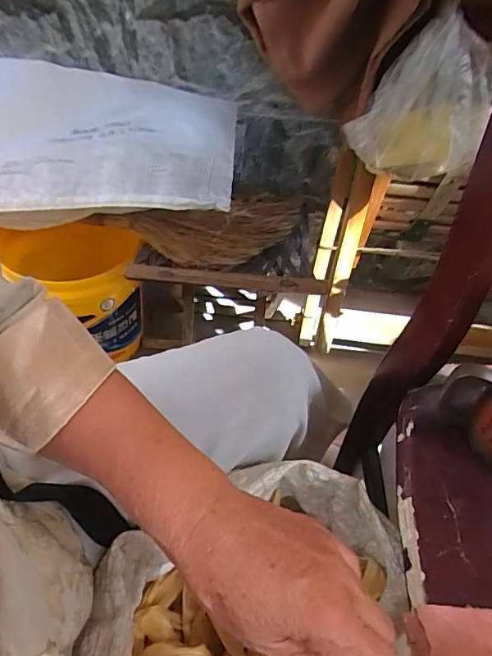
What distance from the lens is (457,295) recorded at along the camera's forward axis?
392mm

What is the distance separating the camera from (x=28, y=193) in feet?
2.35

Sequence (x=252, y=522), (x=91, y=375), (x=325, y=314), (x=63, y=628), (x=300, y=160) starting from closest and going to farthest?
(x=252, y=522)
(x=91, y=375)
(x=63, y=628)
(x=325, y=314)
(x=300, y=160)

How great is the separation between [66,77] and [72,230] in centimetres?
27.8

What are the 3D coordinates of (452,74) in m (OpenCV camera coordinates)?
(0.248, -0.305, 0.590)

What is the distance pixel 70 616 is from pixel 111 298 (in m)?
0.57

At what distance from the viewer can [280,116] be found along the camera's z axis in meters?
0.91

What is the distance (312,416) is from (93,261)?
0.66 metres

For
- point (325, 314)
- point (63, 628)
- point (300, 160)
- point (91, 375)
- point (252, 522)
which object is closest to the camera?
point (252, 522)

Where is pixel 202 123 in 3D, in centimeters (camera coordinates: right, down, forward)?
(-7.3, -33.8, 79.6)

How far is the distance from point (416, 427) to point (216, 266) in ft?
1.36

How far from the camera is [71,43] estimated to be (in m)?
0.83

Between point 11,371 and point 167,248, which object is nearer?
point 11,371

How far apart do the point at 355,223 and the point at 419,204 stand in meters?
0.16

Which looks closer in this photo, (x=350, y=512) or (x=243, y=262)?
(x=350, y=512)

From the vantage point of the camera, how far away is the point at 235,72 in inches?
33.51

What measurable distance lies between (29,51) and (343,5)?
0.54 metres

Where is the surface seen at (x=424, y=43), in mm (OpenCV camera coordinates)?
(209, -335, 576)

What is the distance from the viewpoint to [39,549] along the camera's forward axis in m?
0.33

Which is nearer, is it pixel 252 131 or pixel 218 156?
pixel 218 156

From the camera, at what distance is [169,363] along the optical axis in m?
0.46

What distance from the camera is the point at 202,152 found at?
0.74 m

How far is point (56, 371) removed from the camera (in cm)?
26.9
